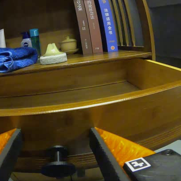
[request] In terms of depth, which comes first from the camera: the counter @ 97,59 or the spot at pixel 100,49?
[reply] The counter @ 97,59.
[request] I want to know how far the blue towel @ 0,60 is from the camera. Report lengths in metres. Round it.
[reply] Approximately 0.30 m.
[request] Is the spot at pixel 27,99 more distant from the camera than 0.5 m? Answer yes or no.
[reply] No.
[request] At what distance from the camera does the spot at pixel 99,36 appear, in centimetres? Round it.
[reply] Approximately 49 cm.
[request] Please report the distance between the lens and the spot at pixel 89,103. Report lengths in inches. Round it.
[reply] Approximately 6 in.
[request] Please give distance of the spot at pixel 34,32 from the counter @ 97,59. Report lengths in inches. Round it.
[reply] Approximately 13 in.
